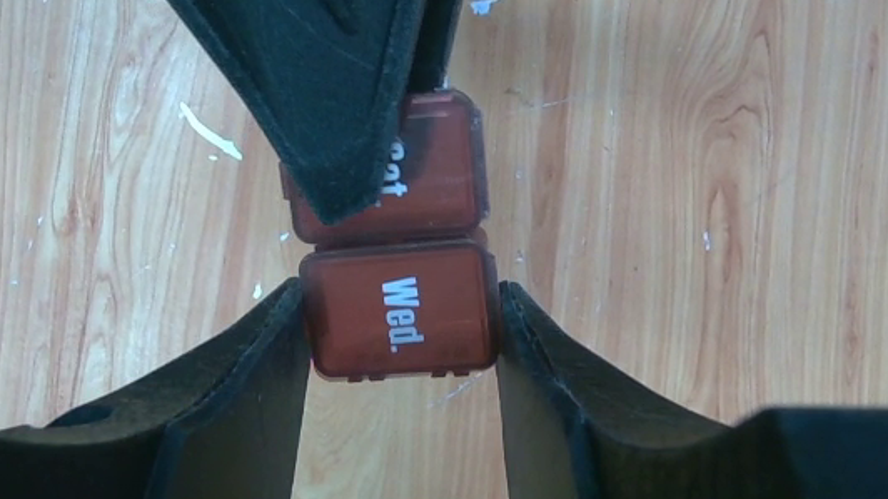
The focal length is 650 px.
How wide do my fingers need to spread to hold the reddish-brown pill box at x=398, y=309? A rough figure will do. 1 in.
